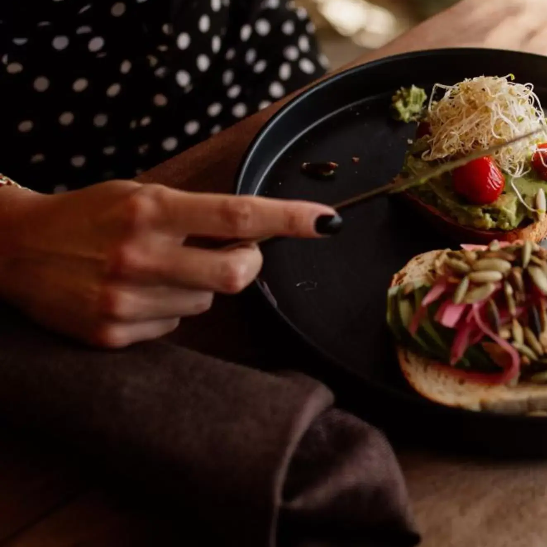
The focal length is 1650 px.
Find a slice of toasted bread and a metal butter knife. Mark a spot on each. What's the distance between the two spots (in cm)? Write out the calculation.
Slice of toasted bread: pixel (500, 393), depth ≈ 75.3 cm
Metal butter knife: pixel (408, 182), depth ≈ 77.9 cm
Offset across the image ≈ 10.6 cm
Depth offset = 77.9 - 75.3 = 2.6 cm
Straight-line distance = √(offset across the image² + depth offset²) = √(10.6² + 2.6²) = 10.9 cm
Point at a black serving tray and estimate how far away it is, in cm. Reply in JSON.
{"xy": [392, 234], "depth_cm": 85.0}
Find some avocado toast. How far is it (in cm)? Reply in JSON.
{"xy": [513, 331], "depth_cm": 75.4}
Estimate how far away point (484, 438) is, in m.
0.715
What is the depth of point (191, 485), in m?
0.666
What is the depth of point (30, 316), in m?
0.723
